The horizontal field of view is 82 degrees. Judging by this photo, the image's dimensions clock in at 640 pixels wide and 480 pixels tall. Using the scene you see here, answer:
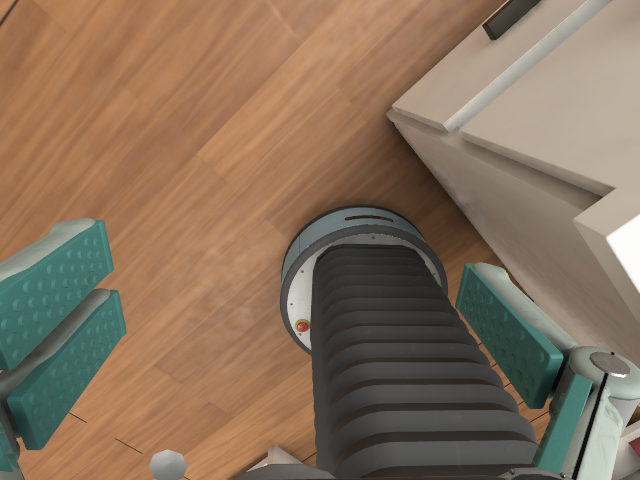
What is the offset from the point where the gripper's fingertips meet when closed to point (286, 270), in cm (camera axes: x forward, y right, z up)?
(95.4, -8.9, -7.5)

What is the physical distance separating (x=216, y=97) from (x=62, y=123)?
453 millimetres

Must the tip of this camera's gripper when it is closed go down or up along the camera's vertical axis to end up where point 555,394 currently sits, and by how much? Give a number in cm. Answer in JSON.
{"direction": "down", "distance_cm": 2.4}

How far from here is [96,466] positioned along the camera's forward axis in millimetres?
1675

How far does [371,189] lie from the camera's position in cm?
120.3

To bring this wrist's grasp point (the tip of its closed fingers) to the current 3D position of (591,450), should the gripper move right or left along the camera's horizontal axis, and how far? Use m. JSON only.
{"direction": "right", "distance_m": 0.059}

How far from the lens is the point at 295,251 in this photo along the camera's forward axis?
1.091 m

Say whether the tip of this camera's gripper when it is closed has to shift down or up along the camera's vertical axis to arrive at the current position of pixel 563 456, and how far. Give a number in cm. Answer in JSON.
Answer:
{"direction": "down", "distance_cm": 2.3}

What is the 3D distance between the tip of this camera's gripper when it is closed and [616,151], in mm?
352

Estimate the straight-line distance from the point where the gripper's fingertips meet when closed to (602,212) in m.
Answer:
0.290

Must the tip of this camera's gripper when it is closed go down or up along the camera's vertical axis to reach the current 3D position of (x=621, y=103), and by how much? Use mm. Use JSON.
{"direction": "up", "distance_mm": 151}

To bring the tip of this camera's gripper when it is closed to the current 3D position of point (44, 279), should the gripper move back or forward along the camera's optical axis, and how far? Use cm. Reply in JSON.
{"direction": "back", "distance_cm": 4.0}

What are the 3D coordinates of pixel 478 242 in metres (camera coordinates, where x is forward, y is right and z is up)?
(1.304, 0.558, -0.009)

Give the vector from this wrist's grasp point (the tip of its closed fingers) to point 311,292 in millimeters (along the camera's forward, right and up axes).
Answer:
(937, -15, -137)

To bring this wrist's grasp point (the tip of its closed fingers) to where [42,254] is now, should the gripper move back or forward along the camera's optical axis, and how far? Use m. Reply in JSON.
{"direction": "back", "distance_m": 0.038}

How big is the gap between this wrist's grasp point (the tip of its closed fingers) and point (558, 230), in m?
0.436

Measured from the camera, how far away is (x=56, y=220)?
3.906 ft

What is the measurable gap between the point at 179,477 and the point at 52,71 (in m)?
1.318

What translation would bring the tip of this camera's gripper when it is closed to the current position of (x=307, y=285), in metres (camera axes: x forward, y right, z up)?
(0.926, -0.026, -0.115)

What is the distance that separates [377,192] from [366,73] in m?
0.358
